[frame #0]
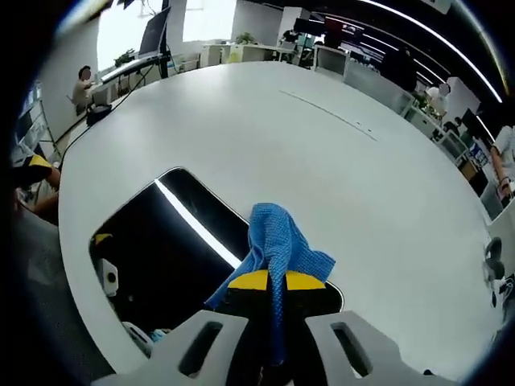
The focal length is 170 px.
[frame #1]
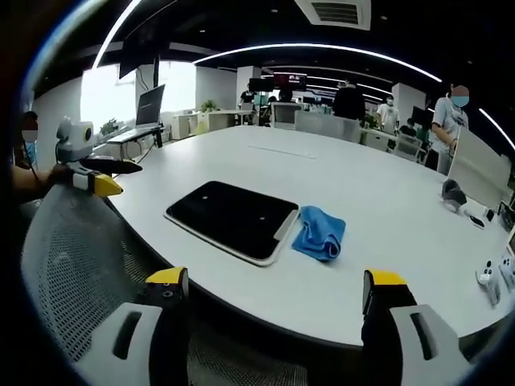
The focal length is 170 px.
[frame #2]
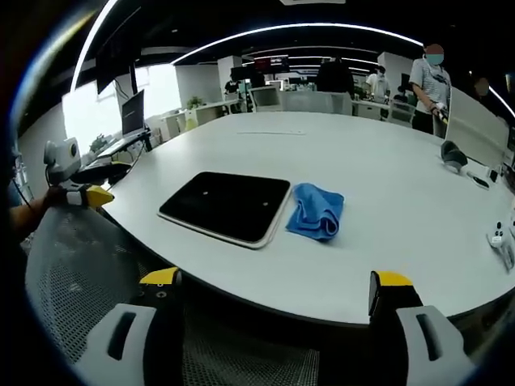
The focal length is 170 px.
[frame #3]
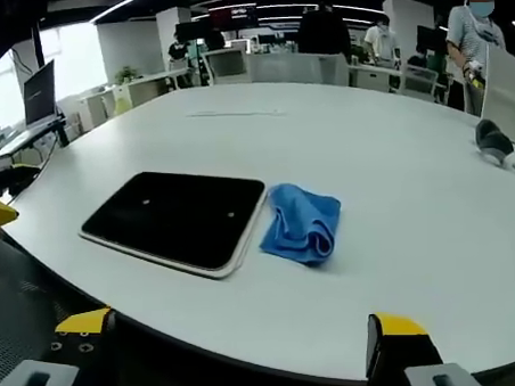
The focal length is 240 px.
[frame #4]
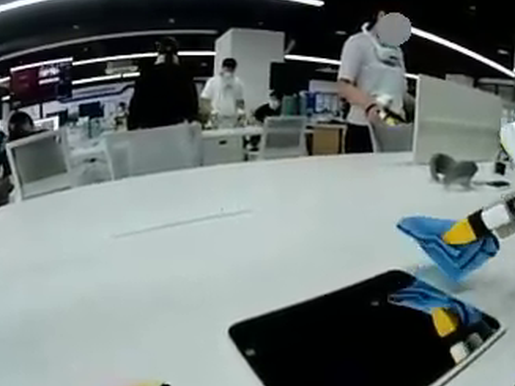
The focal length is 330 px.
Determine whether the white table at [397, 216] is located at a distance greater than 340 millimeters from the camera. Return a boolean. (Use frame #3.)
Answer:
False
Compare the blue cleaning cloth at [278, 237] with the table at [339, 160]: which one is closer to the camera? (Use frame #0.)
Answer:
The blue cleaning cloth.
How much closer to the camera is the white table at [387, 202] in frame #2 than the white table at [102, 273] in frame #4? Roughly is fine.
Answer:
195 millimeters.
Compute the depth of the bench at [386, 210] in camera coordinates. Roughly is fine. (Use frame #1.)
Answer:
336 millimeters.
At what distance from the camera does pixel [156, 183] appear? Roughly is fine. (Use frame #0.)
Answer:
163 millimeters.
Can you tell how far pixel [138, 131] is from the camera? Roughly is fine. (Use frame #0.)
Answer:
229 millimeters.
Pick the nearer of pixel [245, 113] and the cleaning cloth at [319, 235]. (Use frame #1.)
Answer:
The cleaning cloth at [319, 235].
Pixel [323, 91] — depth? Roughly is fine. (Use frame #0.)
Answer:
492 millimeters.
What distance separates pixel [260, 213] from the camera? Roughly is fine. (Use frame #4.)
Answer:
672 millimeters.
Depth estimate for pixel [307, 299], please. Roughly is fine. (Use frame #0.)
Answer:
69 millimeters.
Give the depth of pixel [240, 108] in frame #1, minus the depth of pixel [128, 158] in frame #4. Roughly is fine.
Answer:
3190 millimeters.
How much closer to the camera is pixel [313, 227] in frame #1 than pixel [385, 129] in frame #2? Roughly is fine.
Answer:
426 millimeters.
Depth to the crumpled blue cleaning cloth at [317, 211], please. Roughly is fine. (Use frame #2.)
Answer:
220 millimeters.
